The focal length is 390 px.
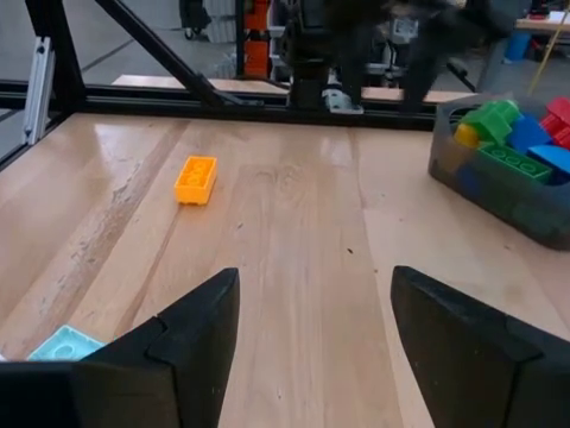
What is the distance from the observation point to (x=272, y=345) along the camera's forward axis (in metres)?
0.271

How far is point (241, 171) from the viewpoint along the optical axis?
1.510 feet

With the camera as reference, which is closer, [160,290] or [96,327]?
[96,327]

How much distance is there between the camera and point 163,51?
1.718 ft

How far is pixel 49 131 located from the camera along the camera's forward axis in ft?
1.723

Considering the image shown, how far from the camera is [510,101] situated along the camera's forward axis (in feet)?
1.373

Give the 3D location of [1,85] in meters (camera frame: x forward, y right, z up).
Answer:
(0.604, -0.456, 0.207)

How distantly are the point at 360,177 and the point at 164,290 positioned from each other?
26.4 centimetres

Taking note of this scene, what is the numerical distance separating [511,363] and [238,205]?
0.358m

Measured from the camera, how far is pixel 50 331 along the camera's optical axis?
0.270 meters

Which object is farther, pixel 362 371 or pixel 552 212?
pixel 552 212

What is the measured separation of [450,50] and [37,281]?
36.9cm

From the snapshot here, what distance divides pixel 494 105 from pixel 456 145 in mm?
63

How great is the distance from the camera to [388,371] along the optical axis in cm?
25.9

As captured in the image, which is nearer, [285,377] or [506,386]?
[506,386]

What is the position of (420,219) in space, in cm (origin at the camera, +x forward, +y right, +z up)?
(40.0, 14.0, -0.6)

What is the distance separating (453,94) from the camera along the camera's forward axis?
69.0cm

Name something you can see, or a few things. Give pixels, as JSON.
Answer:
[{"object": "clear bin", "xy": [536, 187]}]
